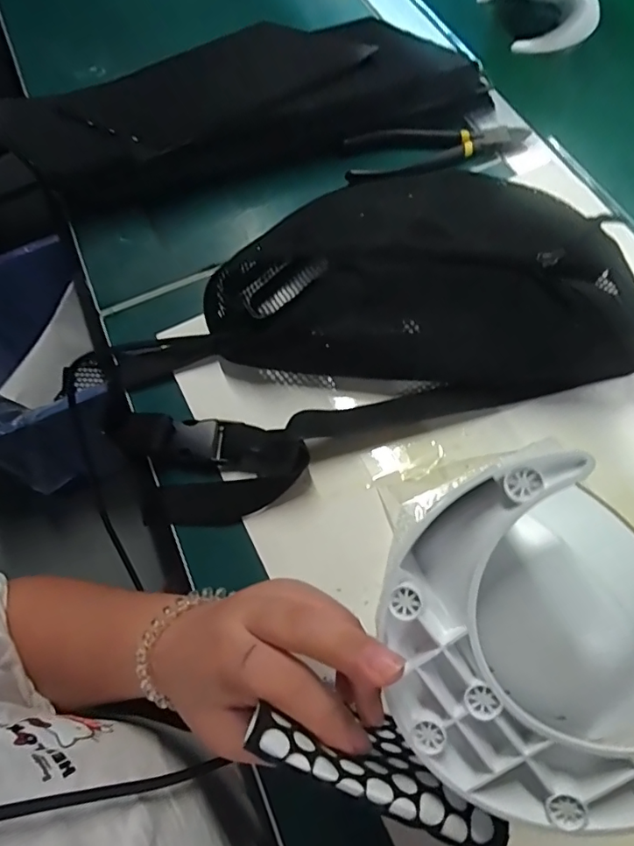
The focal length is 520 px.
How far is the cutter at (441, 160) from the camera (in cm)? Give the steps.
Opposite edges: (345, 173), (523, 148)
Physical size across the view ≈ 14.9 cm
Size in the image = √((523 − 345)² + (173 − 148)²) = 180 px
Depth = focal length × physical size ÷ size in the image = 520 × 14.9 ÷ 180 = 43.0 cm
